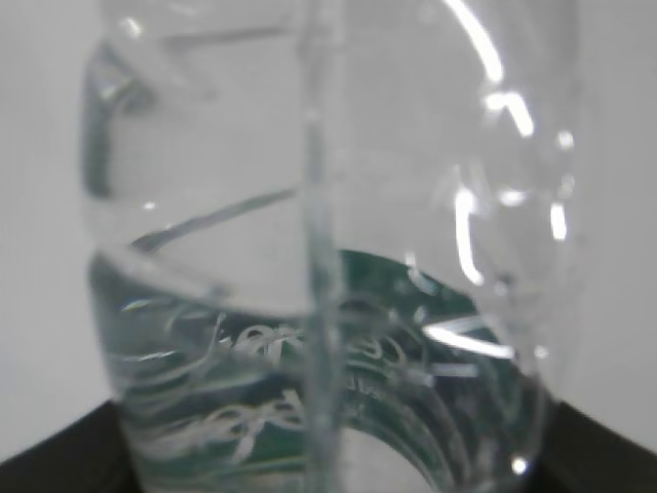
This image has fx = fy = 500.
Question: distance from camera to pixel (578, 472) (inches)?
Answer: 2.4 inches.

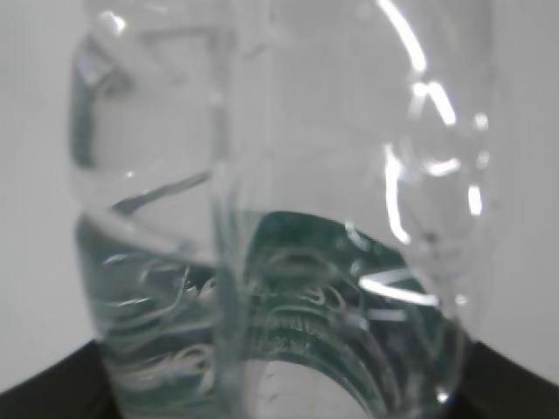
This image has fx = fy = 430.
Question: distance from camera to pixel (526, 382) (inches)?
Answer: 2.7 inches.

